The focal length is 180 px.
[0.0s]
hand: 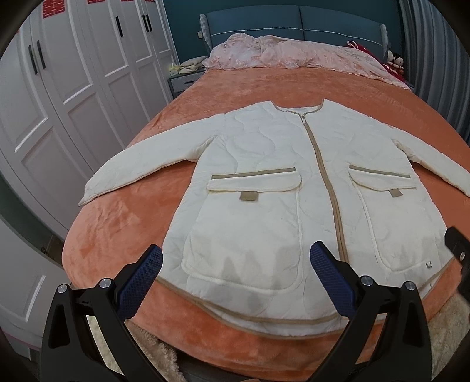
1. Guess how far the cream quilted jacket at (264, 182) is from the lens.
around 29.6 cm
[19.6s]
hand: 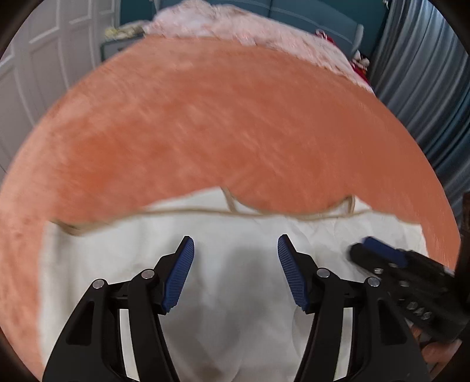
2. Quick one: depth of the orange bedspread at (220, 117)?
around 29.6 cm
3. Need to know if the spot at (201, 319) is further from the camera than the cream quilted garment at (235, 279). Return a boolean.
false
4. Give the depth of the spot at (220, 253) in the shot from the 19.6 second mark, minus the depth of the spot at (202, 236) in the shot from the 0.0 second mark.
-8.6 cm
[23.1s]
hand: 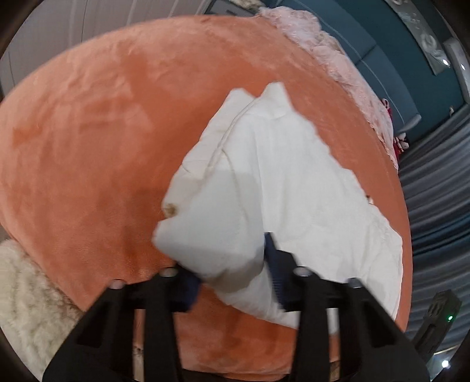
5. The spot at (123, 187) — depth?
around 12.5 cm
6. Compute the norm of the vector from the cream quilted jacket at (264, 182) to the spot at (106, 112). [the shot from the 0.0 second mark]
around 120.9 cm
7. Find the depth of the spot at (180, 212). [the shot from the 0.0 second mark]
around 28.0 cm
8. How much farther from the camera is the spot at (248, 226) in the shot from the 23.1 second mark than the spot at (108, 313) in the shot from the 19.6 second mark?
6.1 cm
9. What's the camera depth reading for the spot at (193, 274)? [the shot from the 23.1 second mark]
around 8.6 cm
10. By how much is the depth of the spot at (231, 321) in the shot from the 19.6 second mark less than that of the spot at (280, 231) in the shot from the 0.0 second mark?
11.2 cm
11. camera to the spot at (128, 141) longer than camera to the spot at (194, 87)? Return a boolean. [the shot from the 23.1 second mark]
false
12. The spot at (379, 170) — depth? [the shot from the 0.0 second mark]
around 26.8 cm
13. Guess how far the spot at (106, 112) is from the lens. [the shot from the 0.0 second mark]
around 90.1 cm
